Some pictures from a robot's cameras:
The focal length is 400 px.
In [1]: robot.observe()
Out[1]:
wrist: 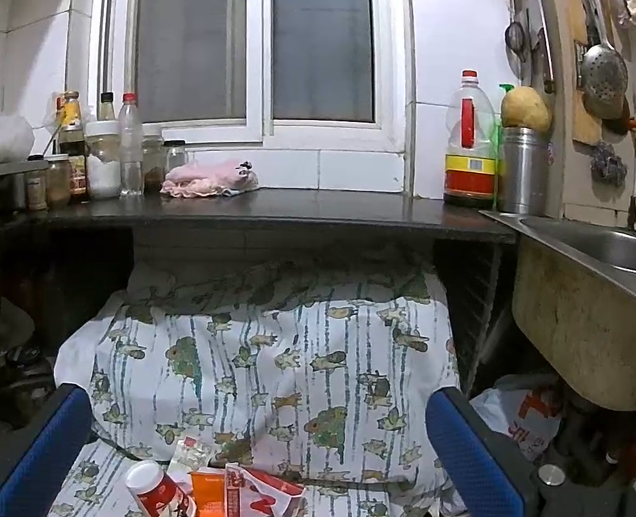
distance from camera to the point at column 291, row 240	899 millimeters
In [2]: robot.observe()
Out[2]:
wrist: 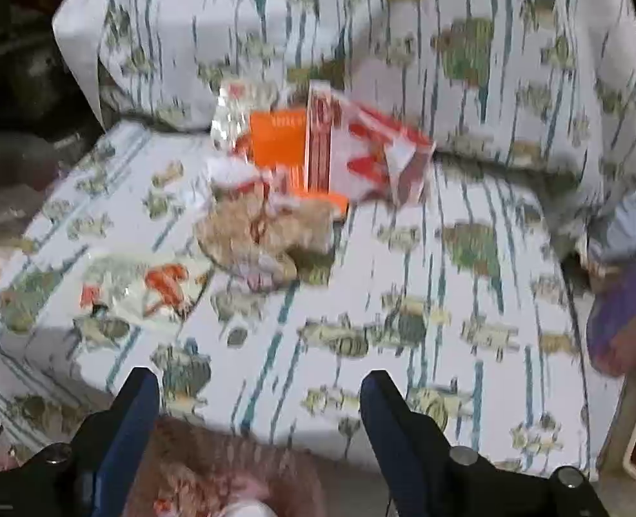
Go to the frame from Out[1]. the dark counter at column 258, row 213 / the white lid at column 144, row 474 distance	423 millimeters
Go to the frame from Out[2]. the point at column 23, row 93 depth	422 millimeters
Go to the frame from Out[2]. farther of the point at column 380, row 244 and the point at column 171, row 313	the point at column 380, row 244
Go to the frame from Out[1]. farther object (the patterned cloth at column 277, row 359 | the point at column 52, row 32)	the point at column 52, row 32
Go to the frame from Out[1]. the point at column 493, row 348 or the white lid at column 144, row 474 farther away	the point at column 493, row 348
